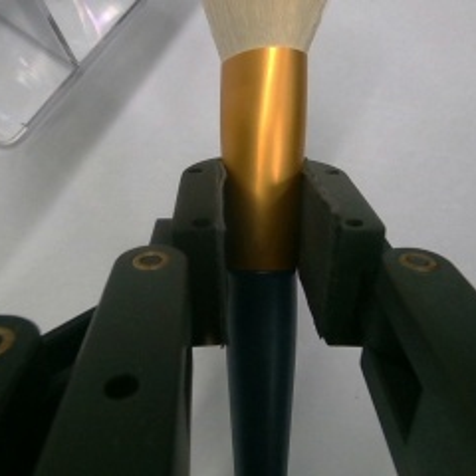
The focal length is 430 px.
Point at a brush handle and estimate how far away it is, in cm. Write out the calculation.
Location: (262, 298)
Opposite edges: (229, 373), (292, 373)
Apparent size = 292 - 229 = 63 px
True size ~ 1.7 cm
Depth = focal length * true size / apparent size = 430 * 1.7 / 63 = 11.6 cm
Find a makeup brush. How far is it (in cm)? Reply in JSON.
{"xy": [262, 28], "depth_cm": 9.9}
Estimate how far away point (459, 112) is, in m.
0.173
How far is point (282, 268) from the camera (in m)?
0.107
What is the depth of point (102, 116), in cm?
16.8
